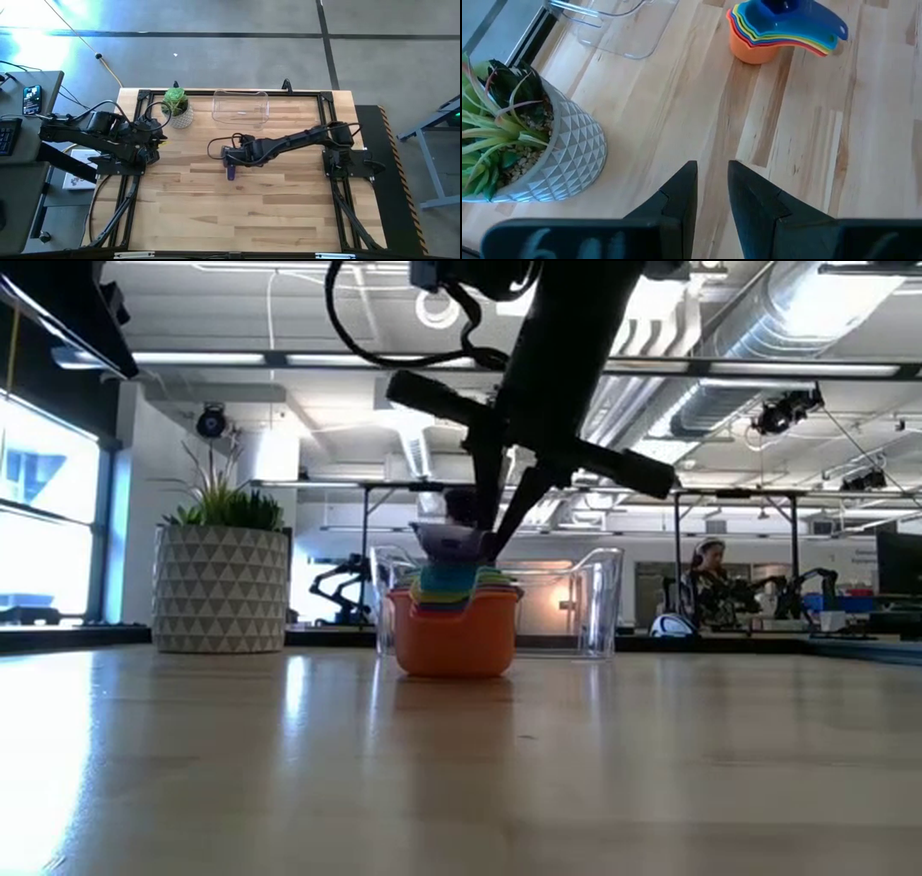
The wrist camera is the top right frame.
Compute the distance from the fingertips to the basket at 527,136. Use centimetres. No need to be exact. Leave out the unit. 15
